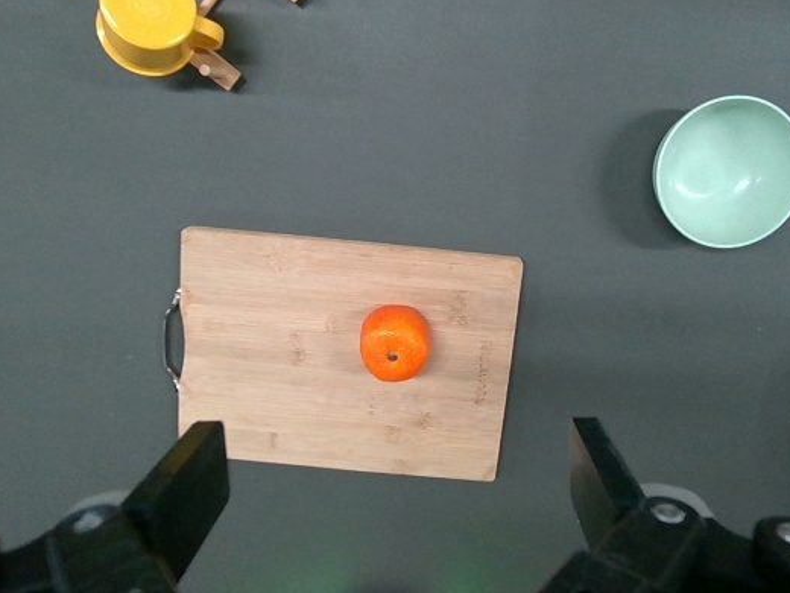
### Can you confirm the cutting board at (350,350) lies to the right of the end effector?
nope

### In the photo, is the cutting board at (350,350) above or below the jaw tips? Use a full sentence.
The cutting board at (350,350) appears above the jaw tips in the photo.

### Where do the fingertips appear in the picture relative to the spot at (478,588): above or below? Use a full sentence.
In the picture, the fingertips are above the spot at (478,588).

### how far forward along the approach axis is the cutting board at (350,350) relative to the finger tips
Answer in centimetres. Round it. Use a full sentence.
Looking down the gripper's axis, the fingertips are behind the cutting board at (350,350) by 42 cm.

